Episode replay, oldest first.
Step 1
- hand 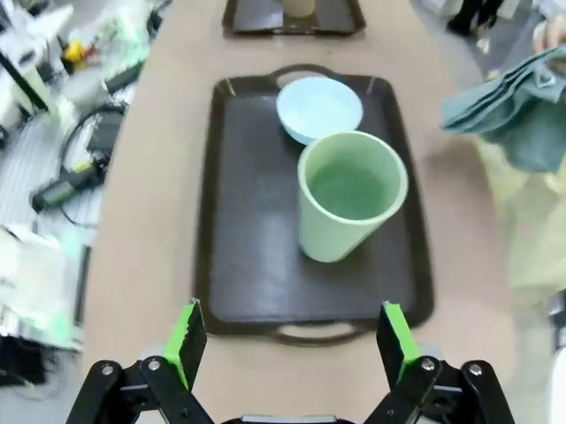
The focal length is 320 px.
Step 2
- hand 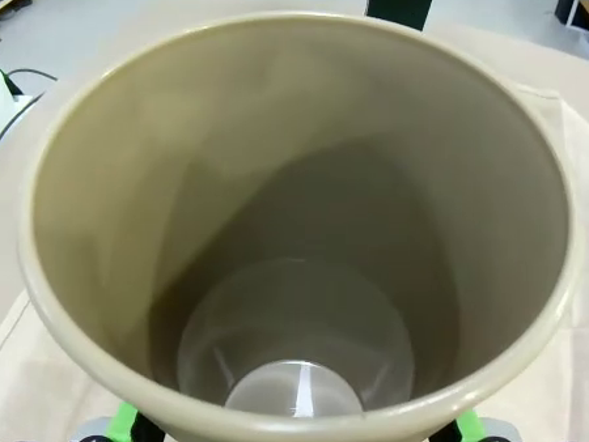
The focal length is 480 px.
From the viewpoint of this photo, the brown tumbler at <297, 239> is 16 centimetres away.
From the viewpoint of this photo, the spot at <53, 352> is 21 centimetres away.
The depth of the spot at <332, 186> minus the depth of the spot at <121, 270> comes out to 3 centimetres.
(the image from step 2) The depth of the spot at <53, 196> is 9 centimetres.
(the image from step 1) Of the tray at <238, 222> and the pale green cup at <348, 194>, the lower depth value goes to the pale green cup.
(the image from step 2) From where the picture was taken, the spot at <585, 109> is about 36 centimetres away.
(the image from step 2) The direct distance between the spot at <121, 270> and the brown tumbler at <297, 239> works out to 6 centimetres.
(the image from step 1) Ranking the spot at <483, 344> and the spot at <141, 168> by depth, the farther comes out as the spot at <141, 168>.
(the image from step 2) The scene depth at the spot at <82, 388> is 20 centimetres.
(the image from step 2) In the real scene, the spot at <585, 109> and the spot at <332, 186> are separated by 34 centimetres, point to point.
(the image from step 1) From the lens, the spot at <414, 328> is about 35 centimetres away.
